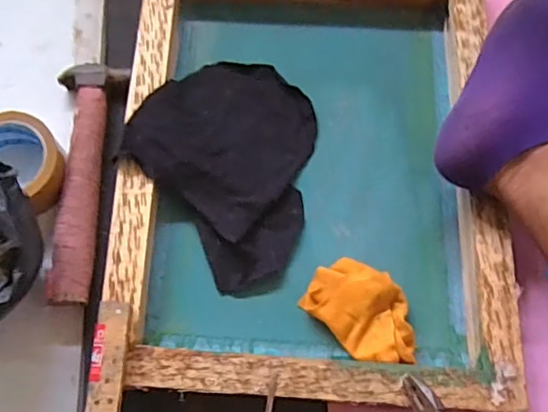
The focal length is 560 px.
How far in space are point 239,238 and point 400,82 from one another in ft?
0.828

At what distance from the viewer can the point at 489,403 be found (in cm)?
49.3

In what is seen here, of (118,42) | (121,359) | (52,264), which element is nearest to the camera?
(121,359)

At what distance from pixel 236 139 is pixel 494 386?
33.2 cm

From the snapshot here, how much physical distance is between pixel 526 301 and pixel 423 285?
98 mm

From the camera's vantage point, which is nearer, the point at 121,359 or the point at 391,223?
the point at 121,359

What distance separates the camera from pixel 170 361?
49.2 centimetres

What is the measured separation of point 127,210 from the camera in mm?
531

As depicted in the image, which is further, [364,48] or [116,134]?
[364,48]

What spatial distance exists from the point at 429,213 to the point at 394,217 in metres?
0.035

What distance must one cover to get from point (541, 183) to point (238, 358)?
11.99 inches

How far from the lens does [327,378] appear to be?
19.46 inches

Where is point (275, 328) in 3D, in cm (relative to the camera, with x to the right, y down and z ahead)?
(0.2, 11.8, 54.1)

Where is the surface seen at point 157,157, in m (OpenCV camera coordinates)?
(-0.117, -0.049, 0.557)

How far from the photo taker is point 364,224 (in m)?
0.581

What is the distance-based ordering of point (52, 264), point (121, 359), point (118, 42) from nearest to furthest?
1. point (121, 359)
2. point (52, 264)
3. point (118, 42)

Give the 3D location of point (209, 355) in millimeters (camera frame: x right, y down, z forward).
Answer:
(-57, 133, 497)

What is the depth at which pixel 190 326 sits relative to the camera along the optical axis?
1.762 ft

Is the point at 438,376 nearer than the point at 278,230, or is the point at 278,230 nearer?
the point at 438,376

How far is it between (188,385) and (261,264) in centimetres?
13.5

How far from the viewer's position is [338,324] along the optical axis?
0.529 meters

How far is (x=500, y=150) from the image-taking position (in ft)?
1.701

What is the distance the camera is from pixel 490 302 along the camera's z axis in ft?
1.718
